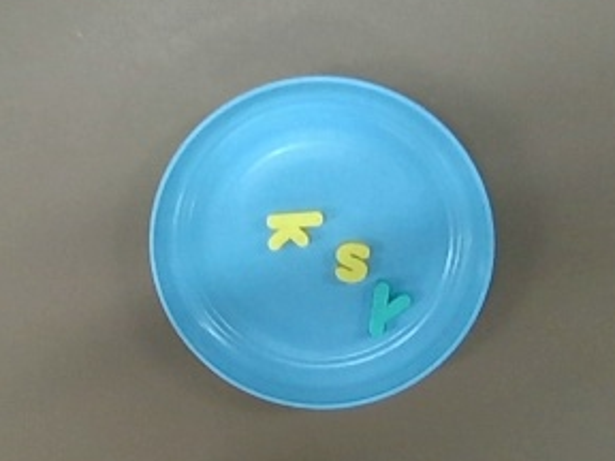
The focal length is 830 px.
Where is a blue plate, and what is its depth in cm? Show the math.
Pixel: (323, 214)
Opposite edges: (150, 242), (492, 242)
Size in pixels = 492 - 150 = 342 px
Actual size ≈ 19.6 cm
Depth = focal length · actual size / size in pixels = 830 · 19.6 / 342 = 47.6 cm
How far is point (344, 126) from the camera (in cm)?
48.2
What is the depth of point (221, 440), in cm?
53.1
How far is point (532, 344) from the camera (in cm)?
50.0
